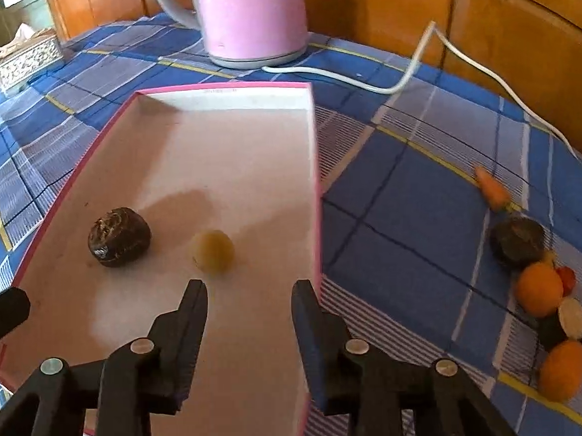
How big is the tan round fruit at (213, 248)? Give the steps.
Real span: about 2.6 cm
Endpoints: (213, 229), (213, 273)
Apparent span = 273 - 229 = 44 px
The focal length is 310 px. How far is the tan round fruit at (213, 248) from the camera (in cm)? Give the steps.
Distance = focal length * real span / apparent span = 310 * 2.6 / 44 = 18.3 cm
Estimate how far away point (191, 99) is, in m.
0.299
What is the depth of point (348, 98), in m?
0.298
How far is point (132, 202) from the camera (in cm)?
22.9
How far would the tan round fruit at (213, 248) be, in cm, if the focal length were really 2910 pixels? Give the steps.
Distance = focal length * real span / apparent span = 2910 * 2.6 / 44 = 172.0 cm
